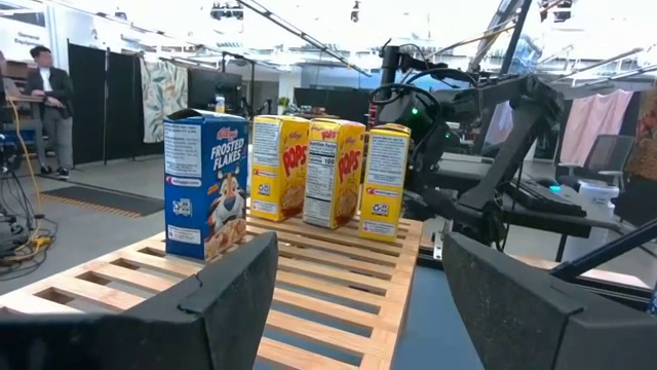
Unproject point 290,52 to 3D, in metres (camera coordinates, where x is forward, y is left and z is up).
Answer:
(5.017, 0.623, 2.048)

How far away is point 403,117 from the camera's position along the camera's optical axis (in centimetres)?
50.1

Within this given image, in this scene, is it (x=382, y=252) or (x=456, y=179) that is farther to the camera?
(x=456, y=179)

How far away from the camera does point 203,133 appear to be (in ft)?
0.855

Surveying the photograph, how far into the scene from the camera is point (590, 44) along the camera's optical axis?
14.637 ft

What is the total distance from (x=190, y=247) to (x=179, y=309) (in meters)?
0.243

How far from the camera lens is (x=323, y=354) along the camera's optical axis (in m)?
0.201

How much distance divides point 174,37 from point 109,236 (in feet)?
11.930

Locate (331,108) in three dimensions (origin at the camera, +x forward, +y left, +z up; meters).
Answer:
(5.516, 0.002, 1.325)

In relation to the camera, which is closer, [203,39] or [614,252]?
[614,252]

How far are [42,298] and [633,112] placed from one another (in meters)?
6.143

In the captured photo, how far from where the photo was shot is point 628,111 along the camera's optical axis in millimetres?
4522

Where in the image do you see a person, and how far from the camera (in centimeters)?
(46, 87), 392.2 centimeters

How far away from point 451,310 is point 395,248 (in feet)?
0.894

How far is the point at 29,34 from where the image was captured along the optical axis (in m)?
4.065

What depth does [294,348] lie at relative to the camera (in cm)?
19.2

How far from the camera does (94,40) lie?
15.102 feet

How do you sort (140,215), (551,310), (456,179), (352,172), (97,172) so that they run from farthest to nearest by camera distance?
(97,172)
(140,215)
(456,179)
(352,172)
(551,310)
